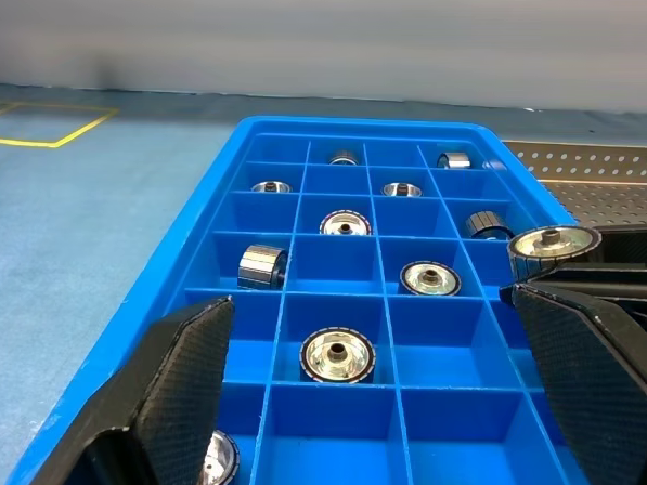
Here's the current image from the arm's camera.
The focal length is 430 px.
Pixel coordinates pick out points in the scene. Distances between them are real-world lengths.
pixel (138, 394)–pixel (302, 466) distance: 12.5 centimeters
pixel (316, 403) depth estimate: 16.6 centimeters
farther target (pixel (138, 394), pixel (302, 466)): pixel (302, 466)
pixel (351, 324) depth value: 21.2 centimeters
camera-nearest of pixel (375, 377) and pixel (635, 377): pixel (635, 377)
